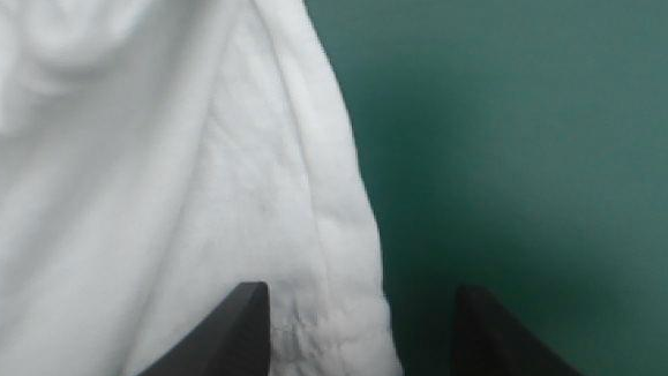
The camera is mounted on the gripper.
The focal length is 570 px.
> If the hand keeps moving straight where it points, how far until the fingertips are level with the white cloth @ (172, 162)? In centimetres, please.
1.8 centimeters
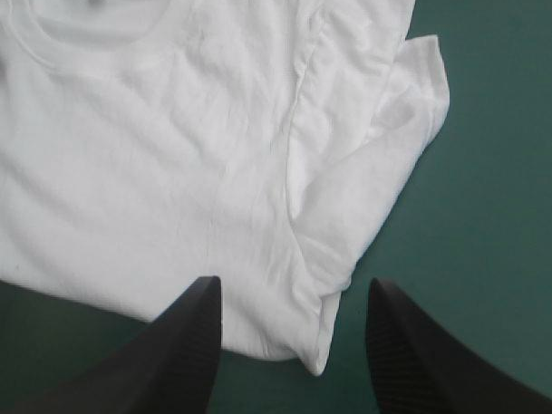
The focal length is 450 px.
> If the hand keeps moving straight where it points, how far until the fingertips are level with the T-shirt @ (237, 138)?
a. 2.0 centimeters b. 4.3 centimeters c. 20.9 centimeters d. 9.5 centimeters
c. 20.9 centimeters
